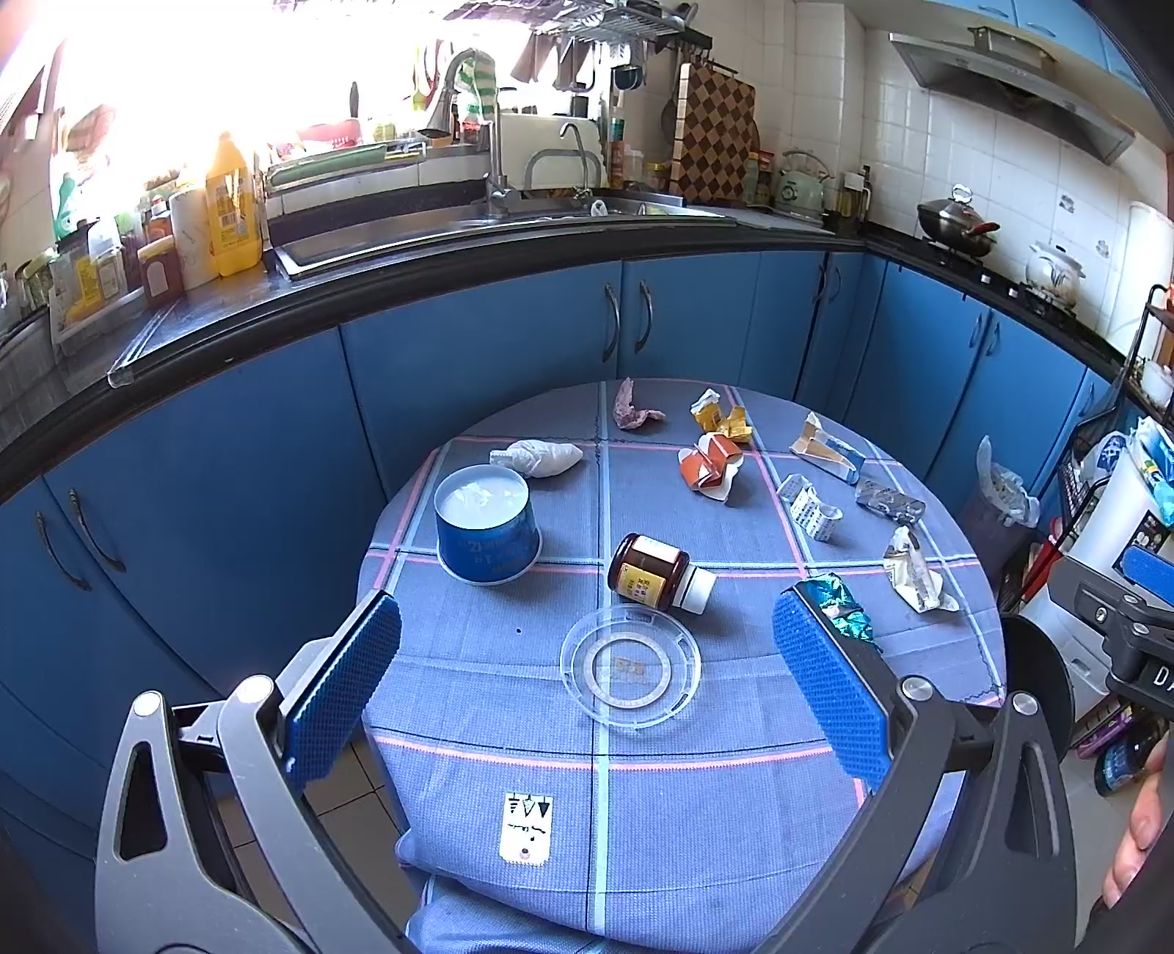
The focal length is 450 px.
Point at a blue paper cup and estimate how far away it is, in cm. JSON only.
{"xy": [486, 531], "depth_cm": 30.0}
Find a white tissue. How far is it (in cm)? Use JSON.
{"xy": [536, 459], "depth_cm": 40.1}
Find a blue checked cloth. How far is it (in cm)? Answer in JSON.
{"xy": [690, 829], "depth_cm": 18.8}
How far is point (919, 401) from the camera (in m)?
1.174
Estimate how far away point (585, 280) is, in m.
0.539
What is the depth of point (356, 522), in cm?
49.3
